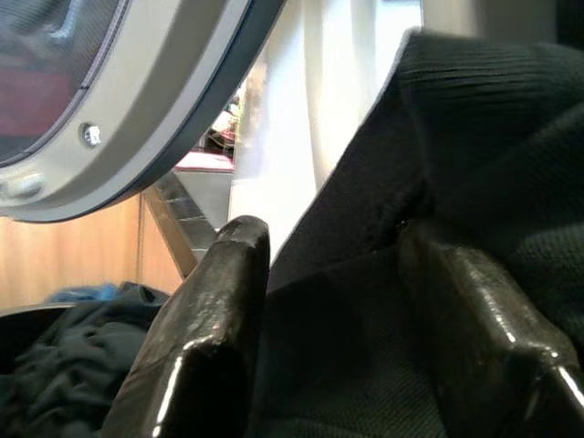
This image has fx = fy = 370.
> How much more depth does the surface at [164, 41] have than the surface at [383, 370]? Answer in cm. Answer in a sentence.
Compared with the surface at [383, 370], the surface at [164, 41] is farther from the lens by 3.8 cm.
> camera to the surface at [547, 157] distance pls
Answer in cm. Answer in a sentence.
The surface at [547, 157] has a depth from the camera of 7.2 cm.
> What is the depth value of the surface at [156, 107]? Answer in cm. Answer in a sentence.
The camera sees the surface at [156, 107] at a depth of 14.6 cm.
